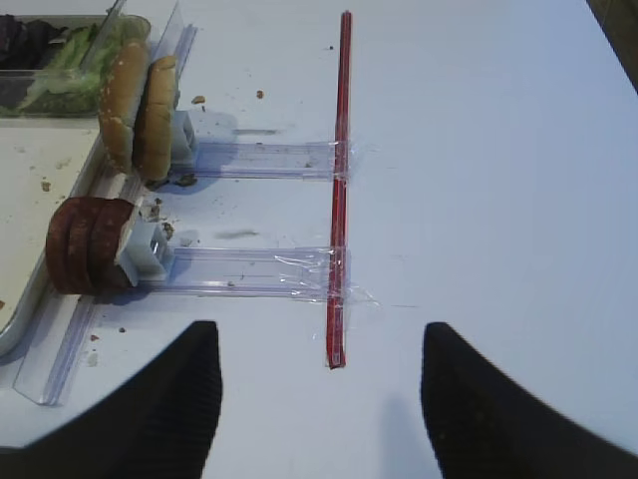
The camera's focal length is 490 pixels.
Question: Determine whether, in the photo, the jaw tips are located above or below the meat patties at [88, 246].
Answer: Below.

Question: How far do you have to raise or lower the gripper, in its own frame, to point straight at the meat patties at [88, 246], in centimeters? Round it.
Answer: Down 4 cm.

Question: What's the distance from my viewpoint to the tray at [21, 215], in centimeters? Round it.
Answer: 37 cm.

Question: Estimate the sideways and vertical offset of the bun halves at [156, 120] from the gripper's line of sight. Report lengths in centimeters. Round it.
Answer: Left 11 cm; up 2 cm.

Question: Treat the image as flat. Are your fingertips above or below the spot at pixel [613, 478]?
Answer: Above.

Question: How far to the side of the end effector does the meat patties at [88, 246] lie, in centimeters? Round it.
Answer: Left 14 cm.

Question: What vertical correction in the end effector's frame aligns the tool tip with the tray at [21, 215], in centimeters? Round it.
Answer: Down 6 cm.

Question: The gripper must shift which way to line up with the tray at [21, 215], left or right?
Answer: Left.

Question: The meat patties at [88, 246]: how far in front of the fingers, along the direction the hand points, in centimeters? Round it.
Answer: 16 cm.

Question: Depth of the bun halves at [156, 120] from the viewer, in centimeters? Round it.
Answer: 33 cm.

